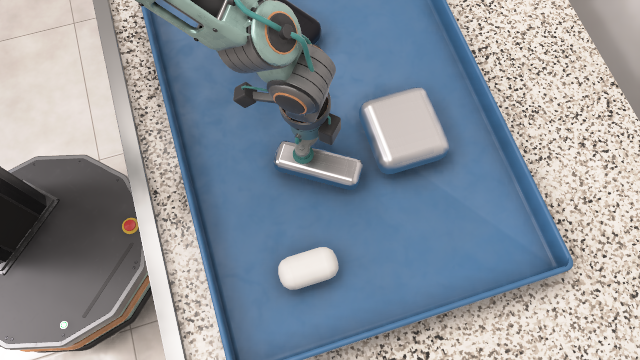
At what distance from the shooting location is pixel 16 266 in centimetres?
142.4

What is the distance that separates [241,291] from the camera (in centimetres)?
77.7

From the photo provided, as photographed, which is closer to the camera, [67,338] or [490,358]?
[490,358]

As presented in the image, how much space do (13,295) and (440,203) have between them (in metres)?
1.202

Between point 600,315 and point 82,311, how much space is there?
4.034ft

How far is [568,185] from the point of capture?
0.852 m

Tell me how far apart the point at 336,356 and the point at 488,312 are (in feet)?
0.783

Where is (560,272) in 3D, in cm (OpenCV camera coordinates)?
(35.1, 13.5, 75.3)

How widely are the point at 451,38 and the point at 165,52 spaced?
511 millimetres

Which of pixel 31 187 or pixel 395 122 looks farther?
pixel 31 187

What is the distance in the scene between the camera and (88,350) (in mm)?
1592

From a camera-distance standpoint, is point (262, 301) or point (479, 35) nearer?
point (262, 301)

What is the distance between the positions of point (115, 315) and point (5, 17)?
1355 mm

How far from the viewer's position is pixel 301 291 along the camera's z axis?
0.778 m

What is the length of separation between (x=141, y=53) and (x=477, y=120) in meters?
0.606

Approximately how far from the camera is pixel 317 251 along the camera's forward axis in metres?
0.762

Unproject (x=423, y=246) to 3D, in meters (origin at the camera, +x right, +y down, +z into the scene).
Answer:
(0.161, 0.103, 0.804)

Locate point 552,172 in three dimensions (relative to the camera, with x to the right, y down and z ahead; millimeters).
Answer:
(387, -12, 860)

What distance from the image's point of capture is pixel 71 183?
1.510 metres

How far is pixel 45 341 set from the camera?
1.357 meters

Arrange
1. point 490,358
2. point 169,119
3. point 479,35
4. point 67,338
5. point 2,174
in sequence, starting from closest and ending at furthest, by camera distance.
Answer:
point 490,358, point 169,119, point 479,35, point 2,174, point 67,338

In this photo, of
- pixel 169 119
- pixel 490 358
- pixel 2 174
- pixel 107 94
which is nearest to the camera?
pixel 490 358

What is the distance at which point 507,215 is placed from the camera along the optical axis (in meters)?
0.822
